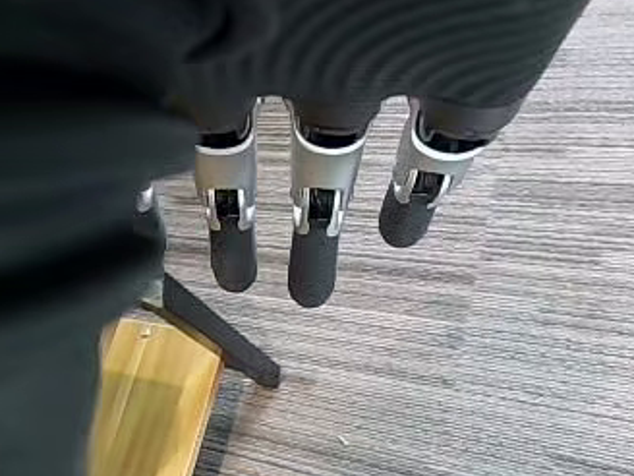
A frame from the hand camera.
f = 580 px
Q: Please determine whether the spot at (439, 149) is closer to the camera than the spot at (238, 364).
A: yep
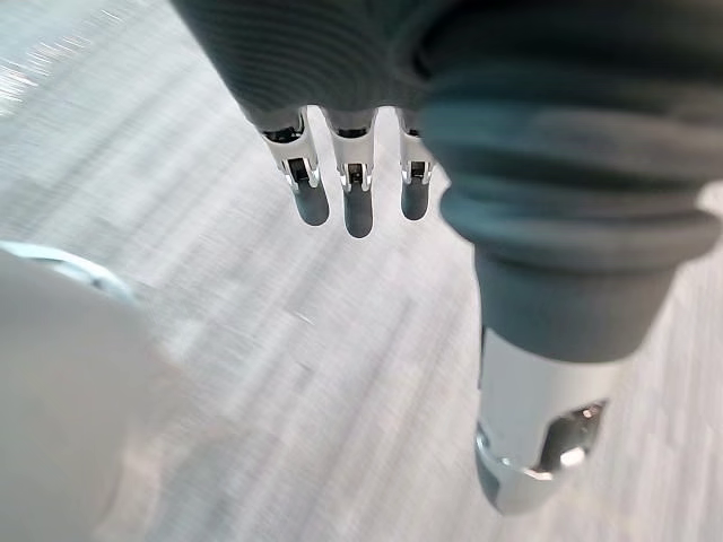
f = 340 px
Q: Please determine whether the spot at (296, 175) is closer to the camera than the spot at (359, 424).
A: yep
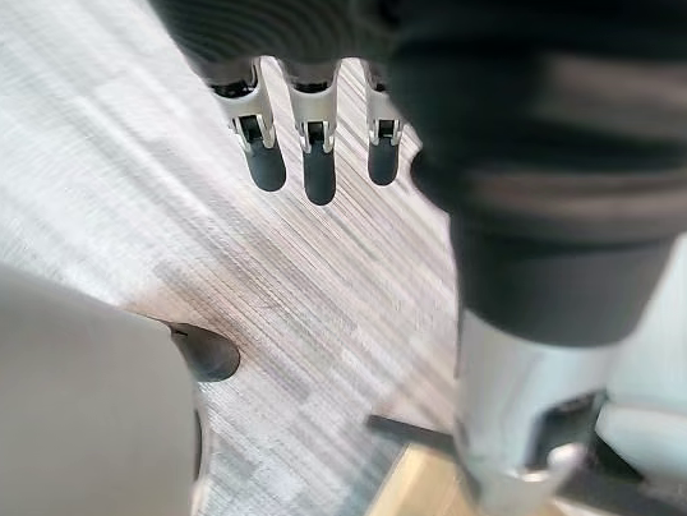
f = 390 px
Q: Please determine whether the spot at (148, 86) is closer to the camera than the spot at (566, 397).
A: nope
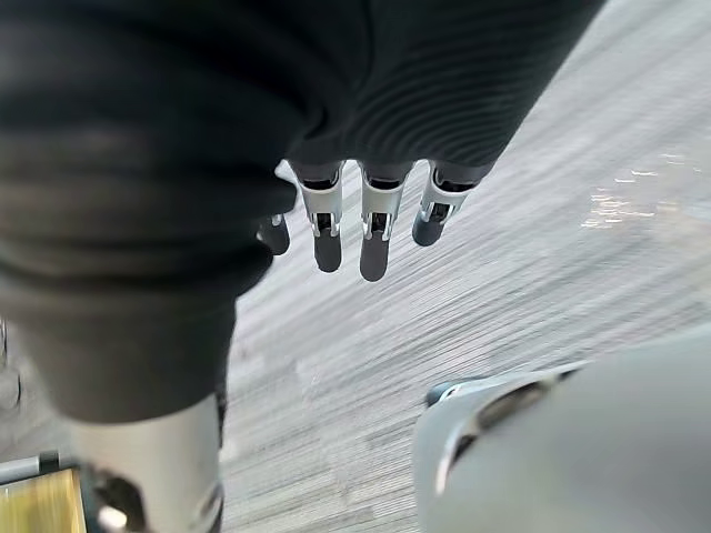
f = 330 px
Q: Please determine whether the spot at (331, 163) is closer to the camera than the spot at (186, 285).
A: nope
